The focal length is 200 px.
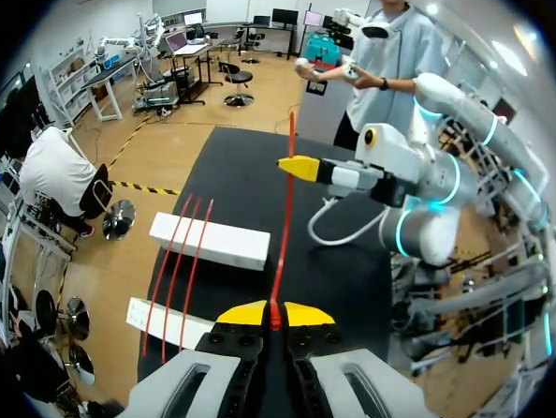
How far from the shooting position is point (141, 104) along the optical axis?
1.945m

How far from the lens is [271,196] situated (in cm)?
61.0

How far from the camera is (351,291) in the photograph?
1.606 feet

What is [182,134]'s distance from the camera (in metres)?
1.821

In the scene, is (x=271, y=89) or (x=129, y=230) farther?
(x=271, y=89)

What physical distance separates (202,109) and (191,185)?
1.992m

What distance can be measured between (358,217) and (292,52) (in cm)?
465.5

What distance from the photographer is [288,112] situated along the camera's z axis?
2.181 m

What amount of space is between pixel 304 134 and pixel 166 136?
4.798 feet

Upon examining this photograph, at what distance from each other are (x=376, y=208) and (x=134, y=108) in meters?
3.045

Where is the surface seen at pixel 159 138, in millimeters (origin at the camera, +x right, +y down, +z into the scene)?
(-1277, -779, 1776)

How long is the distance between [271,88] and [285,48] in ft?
7.091

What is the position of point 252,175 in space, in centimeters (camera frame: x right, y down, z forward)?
(-8.4, -10.9, 64.1)

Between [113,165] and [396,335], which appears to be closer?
[396,335]

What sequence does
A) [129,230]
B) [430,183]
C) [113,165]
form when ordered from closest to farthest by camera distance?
[430,183] < [129,230] < [113,165]

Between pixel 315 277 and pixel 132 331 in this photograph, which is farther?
pixel 132 331

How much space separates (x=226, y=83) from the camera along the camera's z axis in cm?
248.6

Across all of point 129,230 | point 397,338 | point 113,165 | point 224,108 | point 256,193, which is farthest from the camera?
point 224,108

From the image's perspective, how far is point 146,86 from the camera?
6.329 feet

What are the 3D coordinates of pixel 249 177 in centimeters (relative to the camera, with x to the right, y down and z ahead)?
(-9.3, -10.2, 63.6)

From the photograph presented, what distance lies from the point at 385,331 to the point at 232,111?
2384 mm

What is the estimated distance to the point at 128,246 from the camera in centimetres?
119.6

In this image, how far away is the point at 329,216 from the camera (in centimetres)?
60.1
